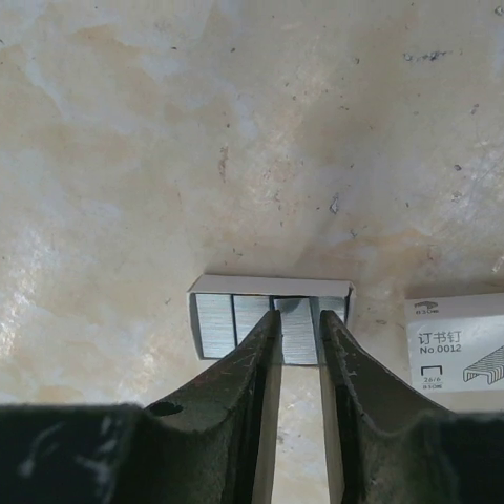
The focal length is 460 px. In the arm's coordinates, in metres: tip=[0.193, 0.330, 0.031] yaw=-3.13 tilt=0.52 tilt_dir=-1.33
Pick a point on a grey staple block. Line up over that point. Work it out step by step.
Grey staple block: pixel (214, 303)
Going straight down, the gripper lands at: (302, 310)
Offset right in the image ≈ -0.030 m
Offset up in the image ≈ 0.000 m
Image right, in the arm's axes = (cos(yaw), sin(yaw)) = (cos(-3.13), sin(-3.13)) = (-1.000, -0.012)
Image up, in the arm's axes = (-sin(yaw), cos(yaw)) = (0.012, -1.000)
Move = offset right * image right + offset up * image up = -0.030 * (-1.000, -0.012) + 0.000 * (0.012, -1.000) = (0.030, 0.000) m
Goal = tip + move = (0.193, 0.330) + (0.030, 0.000) = (0.223, 0.330) m
Length of the move = sqrt(0.030^2 + 0.000^2) = 0.030 m
Lined up already (within 0.02 m)? 0.030 >= 0.02, so no
